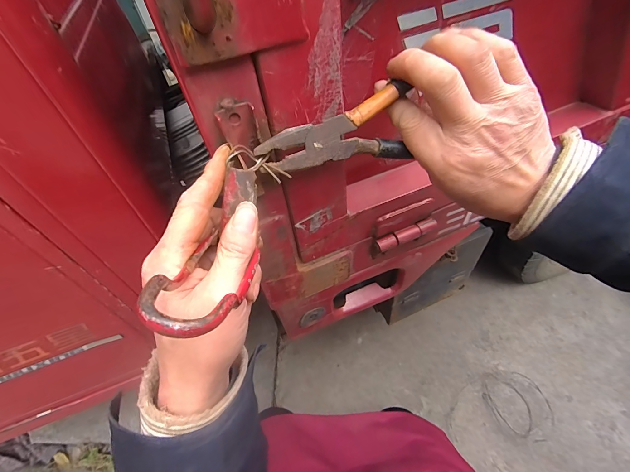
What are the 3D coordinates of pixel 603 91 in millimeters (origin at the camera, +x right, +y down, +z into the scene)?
(390, -196, 412)

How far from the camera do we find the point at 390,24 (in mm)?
255

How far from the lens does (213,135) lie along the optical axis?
0.727 feet

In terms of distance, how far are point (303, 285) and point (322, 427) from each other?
0.443 meters

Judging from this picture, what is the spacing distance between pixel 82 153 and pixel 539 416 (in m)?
1.167

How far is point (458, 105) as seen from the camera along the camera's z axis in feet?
0.631

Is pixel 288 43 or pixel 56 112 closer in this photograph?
pixel 288 43

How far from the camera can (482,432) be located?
82.6 centimetres

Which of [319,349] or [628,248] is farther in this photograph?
[319,349]

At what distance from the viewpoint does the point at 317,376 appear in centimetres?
94.9

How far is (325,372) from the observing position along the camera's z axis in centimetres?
95.5

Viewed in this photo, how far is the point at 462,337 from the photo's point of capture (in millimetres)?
1006

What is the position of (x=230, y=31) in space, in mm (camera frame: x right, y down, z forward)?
(-49, -118, 176)

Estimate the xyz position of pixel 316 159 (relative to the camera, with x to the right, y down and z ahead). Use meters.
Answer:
(0.001, -0.057, 0.226)

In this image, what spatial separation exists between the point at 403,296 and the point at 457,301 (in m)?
0.541

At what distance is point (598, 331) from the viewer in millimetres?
973

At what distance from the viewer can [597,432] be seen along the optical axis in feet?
2.708

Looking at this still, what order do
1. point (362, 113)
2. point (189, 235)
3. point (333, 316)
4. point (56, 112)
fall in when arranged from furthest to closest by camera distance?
point (333, 316) > point (56, 112) > point (362, 113) > point (189, 235)

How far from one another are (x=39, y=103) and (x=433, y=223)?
1.386ft

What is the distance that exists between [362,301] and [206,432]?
0.364 m

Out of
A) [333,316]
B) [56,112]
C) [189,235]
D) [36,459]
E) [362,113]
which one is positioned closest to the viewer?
[189,235]

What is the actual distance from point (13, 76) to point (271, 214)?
0.758 feet

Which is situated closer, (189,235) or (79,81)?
(189,235)
